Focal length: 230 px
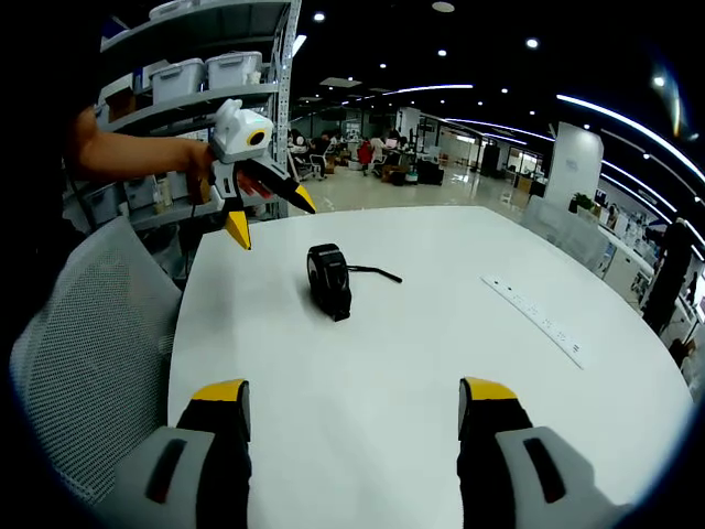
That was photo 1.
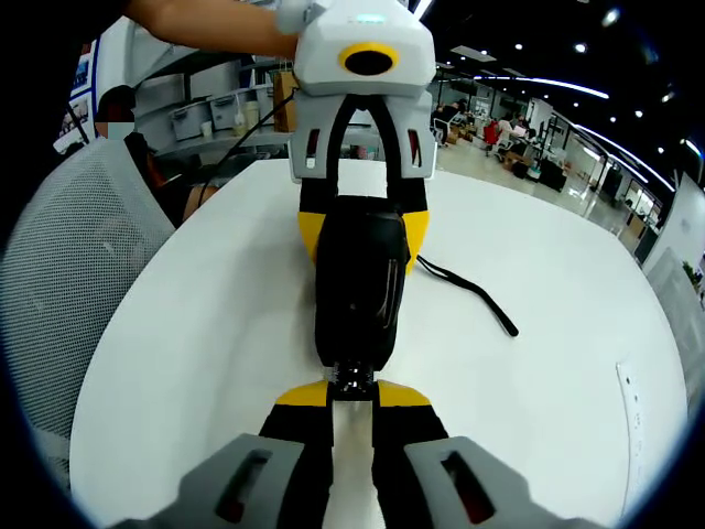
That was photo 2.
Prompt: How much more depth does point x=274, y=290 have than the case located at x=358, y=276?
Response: Approximately 0.081 metres.

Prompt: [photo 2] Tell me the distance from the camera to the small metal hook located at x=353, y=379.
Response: Approximately 0.112 metres.

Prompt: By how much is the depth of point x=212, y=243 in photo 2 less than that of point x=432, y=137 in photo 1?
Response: 4.927 metres.

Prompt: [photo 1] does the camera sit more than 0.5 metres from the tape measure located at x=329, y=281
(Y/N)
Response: N.

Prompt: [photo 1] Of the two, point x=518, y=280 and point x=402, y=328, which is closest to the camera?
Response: Point x=402, y=328.

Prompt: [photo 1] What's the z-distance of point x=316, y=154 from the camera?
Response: Approximately 4.360 metres.

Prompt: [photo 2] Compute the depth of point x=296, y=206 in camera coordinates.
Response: Approximately 0.292 metres.

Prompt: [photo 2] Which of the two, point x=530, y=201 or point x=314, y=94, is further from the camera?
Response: Point x=530, y=201.

